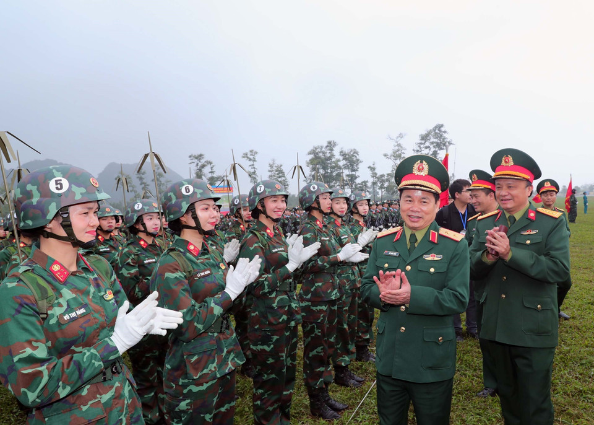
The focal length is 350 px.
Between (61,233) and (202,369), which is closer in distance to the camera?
(61,233)

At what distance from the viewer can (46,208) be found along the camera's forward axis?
2168 mm

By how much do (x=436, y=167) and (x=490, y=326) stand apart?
1.76m

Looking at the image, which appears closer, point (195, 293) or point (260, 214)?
point (195, 293)

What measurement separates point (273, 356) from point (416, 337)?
1.86 metres

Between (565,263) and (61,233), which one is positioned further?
(565,263)

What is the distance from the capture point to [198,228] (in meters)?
3.27

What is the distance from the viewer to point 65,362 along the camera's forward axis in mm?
1936

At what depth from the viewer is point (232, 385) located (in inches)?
125

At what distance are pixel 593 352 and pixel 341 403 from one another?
444 centimetres

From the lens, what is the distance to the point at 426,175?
2883mm

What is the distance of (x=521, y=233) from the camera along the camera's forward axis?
11.4ft

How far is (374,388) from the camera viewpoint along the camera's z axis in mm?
5332

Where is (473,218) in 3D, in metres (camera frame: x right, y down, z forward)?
(2.61, 0.09, 5.24)

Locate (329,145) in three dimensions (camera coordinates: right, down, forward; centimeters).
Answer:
(607, -1254, 6631)

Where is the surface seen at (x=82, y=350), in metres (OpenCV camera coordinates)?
(-1.24, 0.80, 2.04)

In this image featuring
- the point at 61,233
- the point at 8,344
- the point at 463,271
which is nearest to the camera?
the point at 8,344

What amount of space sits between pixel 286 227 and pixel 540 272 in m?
20.1

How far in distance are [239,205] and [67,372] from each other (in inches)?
262

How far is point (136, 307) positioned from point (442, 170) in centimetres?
250

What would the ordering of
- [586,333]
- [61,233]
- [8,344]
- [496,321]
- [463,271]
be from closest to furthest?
[8,344] → [61,233] → [463,271] → [496,321] → [586,333]

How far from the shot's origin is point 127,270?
510cm

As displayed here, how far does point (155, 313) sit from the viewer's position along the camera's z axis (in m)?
2.29
